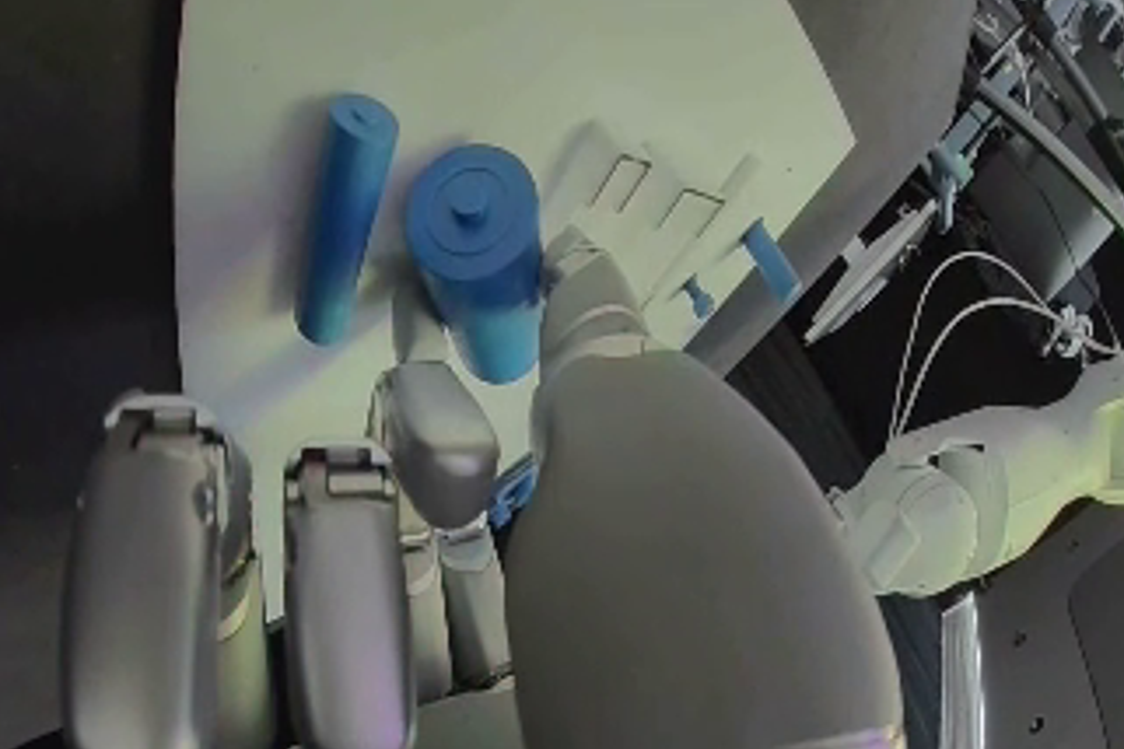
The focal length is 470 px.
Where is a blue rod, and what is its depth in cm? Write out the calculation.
Position in the image: (341, 215)
Edges: (317, 344), (368, 98)
Size in the image = √((368 - 317)² + (344 - 98)²) = 251 px
Actual size ≈ 5.0 cm
Distance = focal length · actual size / size in the image = 470 · 5.0 / 251 = 9.4 cm
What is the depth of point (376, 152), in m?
0.081
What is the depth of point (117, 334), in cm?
8.7
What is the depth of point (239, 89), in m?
0.069
